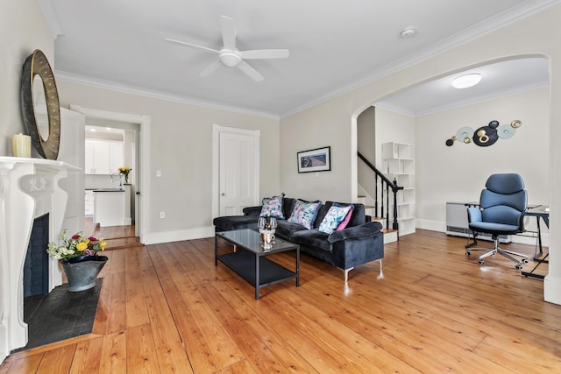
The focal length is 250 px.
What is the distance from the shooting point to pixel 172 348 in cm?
164

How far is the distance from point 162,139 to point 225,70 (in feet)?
5.84

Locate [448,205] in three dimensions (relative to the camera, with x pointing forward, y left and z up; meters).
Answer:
(4.95, -3.26, -0.36)

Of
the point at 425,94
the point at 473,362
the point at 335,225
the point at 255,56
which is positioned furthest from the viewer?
the point at 425,94

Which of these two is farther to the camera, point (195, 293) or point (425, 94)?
point (425, 94)

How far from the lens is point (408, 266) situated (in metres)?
3.25

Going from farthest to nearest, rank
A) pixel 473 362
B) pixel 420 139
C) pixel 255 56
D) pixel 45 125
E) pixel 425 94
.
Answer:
1. pixel 420 139
2. pixel 425 94
3. pixel 255 56
4. pixel 45 125
5. pixel 473 362

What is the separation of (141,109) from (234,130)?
1680 mm

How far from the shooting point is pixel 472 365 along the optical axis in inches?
58.2

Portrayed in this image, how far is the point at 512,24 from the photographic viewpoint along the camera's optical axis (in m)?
2.41

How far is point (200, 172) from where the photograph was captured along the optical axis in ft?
15.9

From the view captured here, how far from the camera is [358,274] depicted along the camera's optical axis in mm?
2982

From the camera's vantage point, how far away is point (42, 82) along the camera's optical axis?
83.1 inches

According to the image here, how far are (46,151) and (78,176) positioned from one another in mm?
1628

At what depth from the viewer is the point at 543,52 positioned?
224cm

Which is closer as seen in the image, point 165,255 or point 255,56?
point 255,56

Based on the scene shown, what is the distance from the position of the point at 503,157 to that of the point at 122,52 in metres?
6.26

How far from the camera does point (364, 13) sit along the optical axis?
2436mm

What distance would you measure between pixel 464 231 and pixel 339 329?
425 centimetres

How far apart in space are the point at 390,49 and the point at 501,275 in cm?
292

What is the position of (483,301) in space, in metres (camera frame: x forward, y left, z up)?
(2.28, -1.82, -1.03)

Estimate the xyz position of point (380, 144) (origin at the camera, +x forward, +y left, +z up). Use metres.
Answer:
(5.11, -2.01, 0.86)

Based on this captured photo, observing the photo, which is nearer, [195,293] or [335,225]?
[195,293]
